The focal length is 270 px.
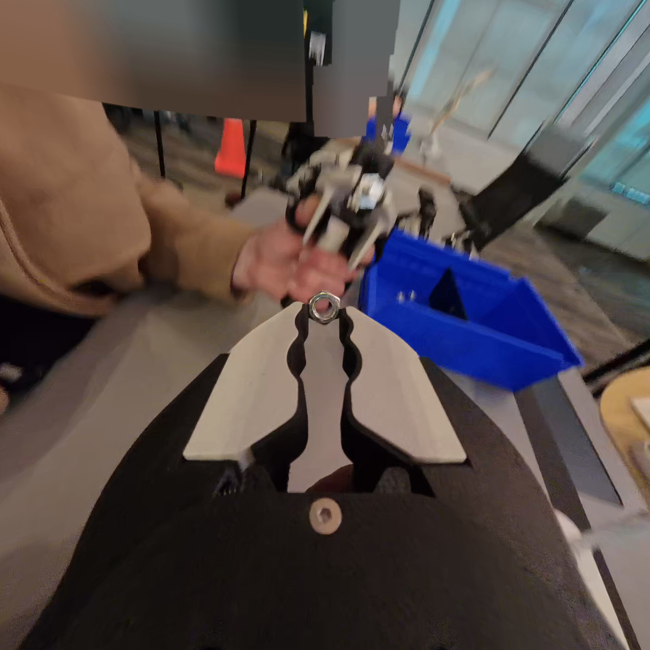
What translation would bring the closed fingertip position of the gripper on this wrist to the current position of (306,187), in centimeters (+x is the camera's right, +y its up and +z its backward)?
(-1.7, 11.3, -9.4)

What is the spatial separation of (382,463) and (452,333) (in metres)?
0.328

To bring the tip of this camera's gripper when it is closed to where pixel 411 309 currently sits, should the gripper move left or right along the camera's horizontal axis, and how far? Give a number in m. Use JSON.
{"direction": "right", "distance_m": 0.107}

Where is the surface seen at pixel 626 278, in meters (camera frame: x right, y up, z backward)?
(4.455, 0.682, -4.026)

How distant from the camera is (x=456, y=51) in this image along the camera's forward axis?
3.655 meters

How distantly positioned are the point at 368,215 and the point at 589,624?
217mm

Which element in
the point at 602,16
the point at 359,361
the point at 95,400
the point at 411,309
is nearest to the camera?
the point at 359,361

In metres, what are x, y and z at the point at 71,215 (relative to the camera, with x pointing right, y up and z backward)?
(-0.192, 0.083, -0.207)

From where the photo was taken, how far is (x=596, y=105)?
140.83 inches

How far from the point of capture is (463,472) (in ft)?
0.201

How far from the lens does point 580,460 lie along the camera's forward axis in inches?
15.24

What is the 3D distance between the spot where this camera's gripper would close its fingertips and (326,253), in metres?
0.122

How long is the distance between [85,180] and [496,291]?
0.609 metres

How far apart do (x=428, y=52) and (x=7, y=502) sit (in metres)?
5.442

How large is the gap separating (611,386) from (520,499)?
0.856 ft

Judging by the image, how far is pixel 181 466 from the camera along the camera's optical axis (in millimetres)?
62

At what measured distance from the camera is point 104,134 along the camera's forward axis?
0.223m

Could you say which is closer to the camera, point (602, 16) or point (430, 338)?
point (430, 338)

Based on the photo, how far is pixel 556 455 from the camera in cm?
37.9

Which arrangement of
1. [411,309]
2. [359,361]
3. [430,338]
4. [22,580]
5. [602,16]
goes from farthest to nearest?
[602,16]
[430,338]
[411,309]
[22,580]
[359,361]

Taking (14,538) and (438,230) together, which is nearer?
(14,538)

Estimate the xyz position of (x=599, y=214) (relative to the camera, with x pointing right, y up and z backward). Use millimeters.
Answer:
(4164, 1677, -4139)

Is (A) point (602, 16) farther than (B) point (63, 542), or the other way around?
(A) point (602, 16)

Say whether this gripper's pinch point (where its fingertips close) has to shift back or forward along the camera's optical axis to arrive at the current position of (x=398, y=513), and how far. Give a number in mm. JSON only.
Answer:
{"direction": "back", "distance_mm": 94}

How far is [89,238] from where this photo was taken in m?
0.220

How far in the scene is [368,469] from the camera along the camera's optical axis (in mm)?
75

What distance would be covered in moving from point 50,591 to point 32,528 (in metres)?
0.043
